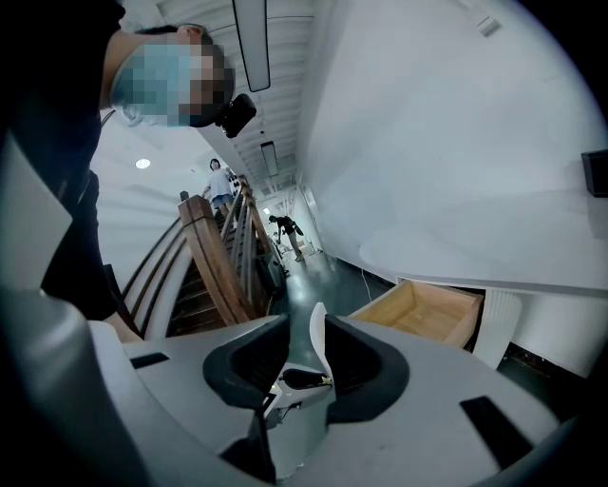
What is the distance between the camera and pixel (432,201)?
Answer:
About 619 millimeters from the camera.
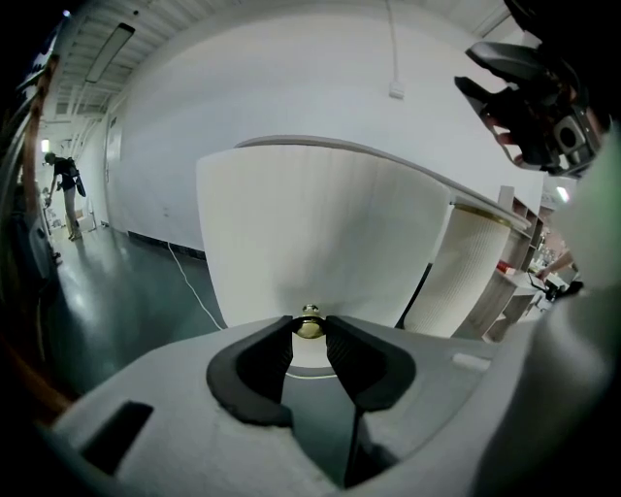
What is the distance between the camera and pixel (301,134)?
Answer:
About 725 millimeters from the camera.
